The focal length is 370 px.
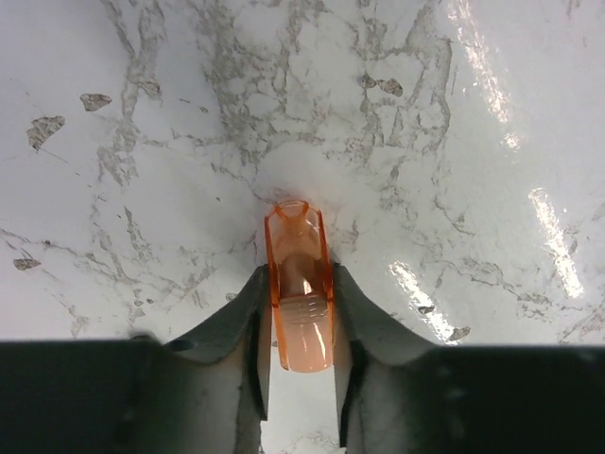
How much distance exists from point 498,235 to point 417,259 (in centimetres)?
3.2

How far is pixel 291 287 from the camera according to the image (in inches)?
5.30

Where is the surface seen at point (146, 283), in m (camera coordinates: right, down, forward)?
(-0.067, 0.023, 0.154)

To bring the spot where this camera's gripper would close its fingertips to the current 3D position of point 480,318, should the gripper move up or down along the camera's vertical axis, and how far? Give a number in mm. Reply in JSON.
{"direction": "down", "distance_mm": 22}

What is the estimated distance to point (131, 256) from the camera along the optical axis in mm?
146

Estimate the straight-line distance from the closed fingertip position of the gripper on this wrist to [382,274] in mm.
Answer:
32

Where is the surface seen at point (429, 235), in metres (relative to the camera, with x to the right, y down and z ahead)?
(0.047, 0.003, 0.142)

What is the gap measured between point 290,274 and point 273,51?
73 millimetres

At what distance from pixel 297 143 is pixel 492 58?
0.06 meters

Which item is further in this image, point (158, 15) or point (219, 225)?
point (219, 225)

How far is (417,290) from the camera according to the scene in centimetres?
15.8

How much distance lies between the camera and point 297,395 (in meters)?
0.20

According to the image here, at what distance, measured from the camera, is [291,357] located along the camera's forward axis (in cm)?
14.4

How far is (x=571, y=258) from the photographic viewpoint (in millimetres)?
149

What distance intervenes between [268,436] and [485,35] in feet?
0.75

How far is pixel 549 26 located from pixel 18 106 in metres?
0.16

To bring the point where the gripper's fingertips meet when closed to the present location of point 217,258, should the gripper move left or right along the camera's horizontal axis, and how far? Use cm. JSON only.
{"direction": "left", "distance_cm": 3.4}

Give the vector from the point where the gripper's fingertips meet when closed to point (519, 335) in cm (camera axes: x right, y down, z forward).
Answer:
(10.2, 3.2, 2.5)

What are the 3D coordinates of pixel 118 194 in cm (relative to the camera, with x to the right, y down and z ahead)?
(-6.7, -1.2, 13.1)

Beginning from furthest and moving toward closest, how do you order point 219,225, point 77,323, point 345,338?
point 77,323 → point 219,225 → point 345,338

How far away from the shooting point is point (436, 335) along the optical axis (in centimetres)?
17.4

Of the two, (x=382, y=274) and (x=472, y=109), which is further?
(x=382, y=274)

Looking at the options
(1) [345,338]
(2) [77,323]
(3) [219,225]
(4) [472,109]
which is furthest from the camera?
(2) [77,323]

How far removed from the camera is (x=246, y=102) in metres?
0.11

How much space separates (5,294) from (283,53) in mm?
154

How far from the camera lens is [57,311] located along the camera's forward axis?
6.40 inches

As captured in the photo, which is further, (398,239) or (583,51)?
(398,239)
